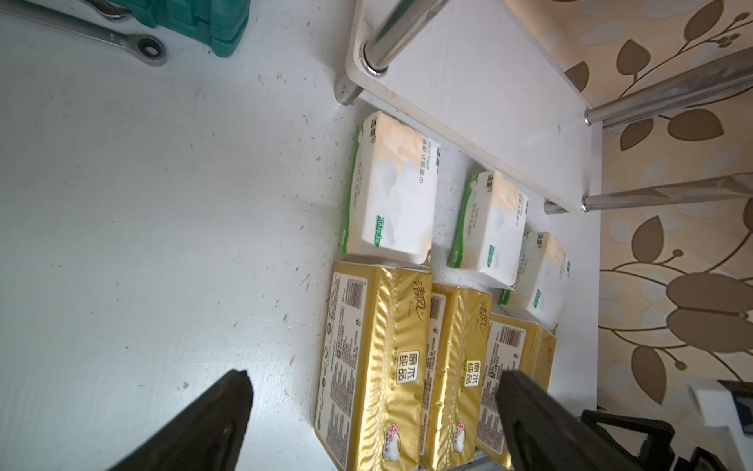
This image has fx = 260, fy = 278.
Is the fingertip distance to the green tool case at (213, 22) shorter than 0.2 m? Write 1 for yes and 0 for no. 0
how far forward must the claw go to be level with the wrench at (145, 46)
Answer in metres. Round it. 0.18 m forward.
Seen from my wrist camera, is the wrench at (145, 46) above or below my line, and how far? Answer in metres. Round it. Moving 0.12 m up aligns it.
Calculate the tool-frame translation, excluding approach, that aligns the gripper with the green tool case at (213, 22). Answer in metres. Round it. It's 0.12 m left and 0.13 m up.
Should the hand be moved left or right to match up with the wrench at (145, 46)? It's left for the wrench at (145, 46).
